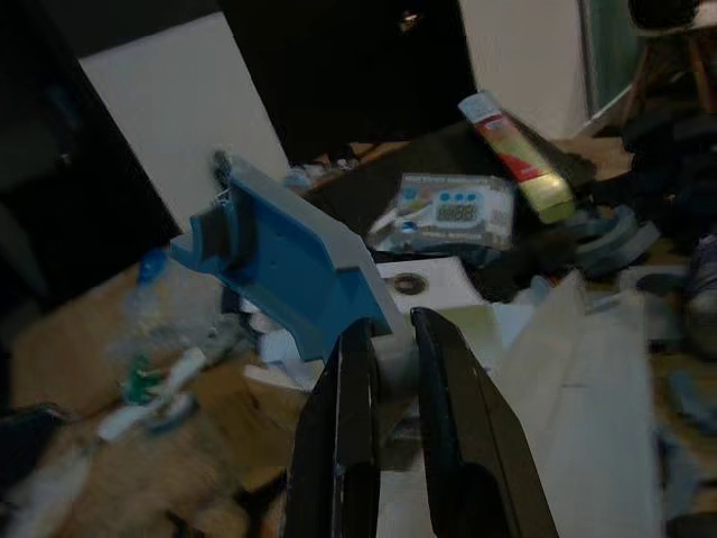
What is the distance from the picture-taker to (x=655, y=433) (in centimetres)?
20.4

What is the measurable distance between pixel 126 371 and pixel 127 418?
9.2 cm

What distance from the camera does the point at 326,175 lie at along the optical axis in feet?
2.396

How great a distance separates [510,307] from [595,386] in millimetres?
62

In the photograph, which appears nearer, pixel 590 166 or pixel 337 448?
pixel 337 448

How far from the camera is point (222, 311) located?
39.9 centimetres

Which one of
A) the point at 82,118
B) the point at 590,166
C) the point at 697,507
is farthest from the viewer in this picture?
the point at 82,118

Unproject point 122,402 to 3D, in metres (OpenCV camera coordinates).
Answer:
(-0.208, 0.125, 0.406)

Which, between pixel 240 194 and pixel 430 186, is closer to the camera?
pixel 240 194

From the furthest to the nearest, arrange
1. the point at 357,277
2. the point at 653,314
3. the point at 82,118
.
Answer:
the point at 82,118 → the point at 653,314 → the point at 357,277

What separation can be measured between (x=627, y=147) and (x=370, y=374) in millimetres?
327

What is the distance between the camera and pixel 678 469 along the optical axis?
192 mm

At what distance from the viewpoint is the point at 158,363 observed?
16.20 inches

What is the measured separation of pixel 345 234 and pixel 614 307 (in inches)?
7.72

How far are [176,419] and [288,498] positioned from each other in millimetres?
324

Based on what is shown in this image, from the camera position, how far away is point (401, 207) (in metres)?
0.354

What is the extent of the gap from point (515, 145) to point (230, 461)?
1.021 ft

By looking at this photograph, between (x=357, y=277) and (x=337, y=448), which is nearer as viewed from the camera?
(x=337, y=448)

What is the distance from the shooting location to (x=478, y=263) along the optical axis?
0.330 metres

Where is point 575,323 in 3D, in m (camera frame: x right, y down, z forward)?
(0.121, 0.034, 0.253)

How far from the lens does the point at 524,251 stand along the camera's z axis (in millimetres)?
318

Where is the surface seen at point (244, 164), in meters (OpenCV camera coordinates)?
(-0.039, -0.034, 0.158)

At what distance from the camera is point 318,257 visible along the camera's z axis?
13.6 cm
